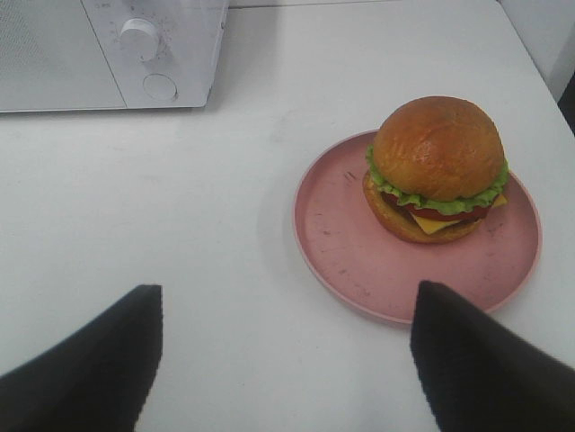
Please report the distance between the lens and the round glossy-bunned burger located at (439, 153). 0.330 m
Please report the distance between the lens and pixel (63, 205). 0.448 m
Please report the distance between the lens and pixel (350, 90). 0.541 m
